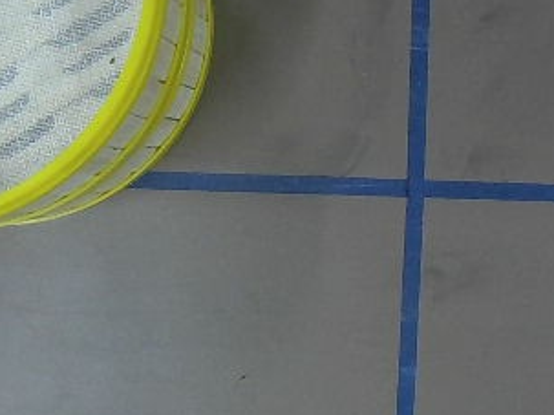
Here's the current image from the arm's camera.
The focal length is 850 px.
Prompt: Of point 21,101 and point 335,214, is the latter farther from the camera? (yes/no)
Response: Yes.

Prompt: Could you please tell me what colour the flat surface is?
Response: Grey.

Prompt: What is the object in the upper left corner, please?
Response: A round, yellow-rimmed object, possibly a steamer.

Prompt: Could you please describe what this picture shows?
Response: A round, yellow-rimmed object with a pale woven-looking top sits partly in view on a grey surface marked with crossing strips of blue tape.

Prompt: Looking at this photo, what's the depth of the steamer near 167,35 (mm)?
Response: About 371mm.

